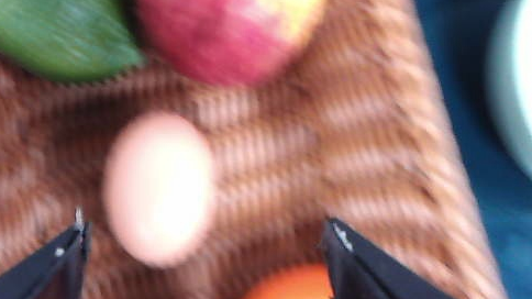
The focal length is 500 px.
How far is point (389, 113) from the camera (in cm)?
19.6
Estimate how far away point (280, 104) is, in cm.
23.9
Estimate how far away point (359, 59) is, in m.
0.205
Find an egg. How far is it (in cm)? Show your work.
Location: (157, 185)
Endpoints: (158, 112), (158, 266)
Span in pixels = 266 − 112 = 154 px
Actual span ≈ 6.1 cm
Distance = focal length × actual span ÷ span in pixels = 500 × 6.1 ÷ 154 = 19.8 cm
